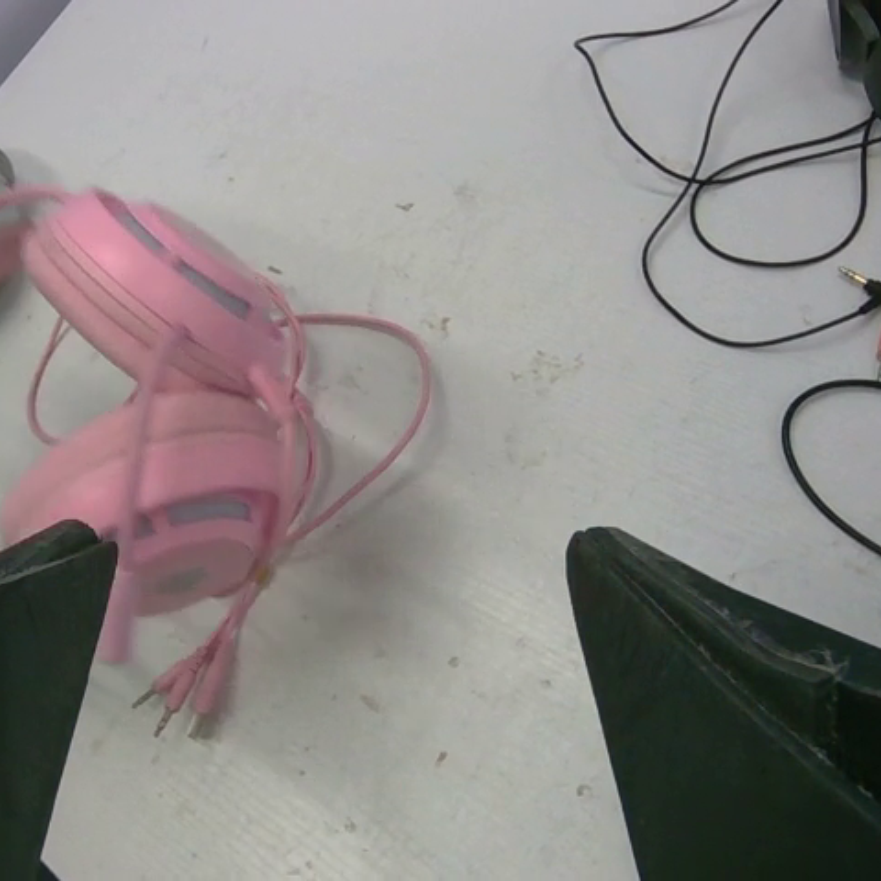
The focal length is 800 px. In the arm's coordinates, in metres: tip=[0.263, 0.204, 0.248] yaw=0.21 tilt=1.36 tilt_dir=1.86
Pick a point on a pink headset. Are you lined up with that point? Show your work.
Pink headset: at (182, 472)
Spot straight below the gripper: (524, 715)
Error right in the image ≈ -0.083 m
Error up in the image ≈ 0.059 m
Image right, in the arm's axes = (cos(yaw), sin(yaw)) = (cos(0.21), sin(0.21)) = (0.978, 0.208)
Image up, in the arm's axes = (-sin(yaw), cos(yaw)) = (-0.208, 0.978)
Move = error right × image right + error up × image up = -0.083 × (0.978, 0.208) + 0.059 × (-0.208, 0.978) = (-0.093, 0.040) m
Goal = tip + move = (0.263, 0.204) + (-0.093, 0.040) = (0.170, 0.244) m
Length of the move = √((-0.093)² + 0.040²) = 0.101 m
Lined up (within 0.02 m)? 0.101 ≥ 0.02, so no
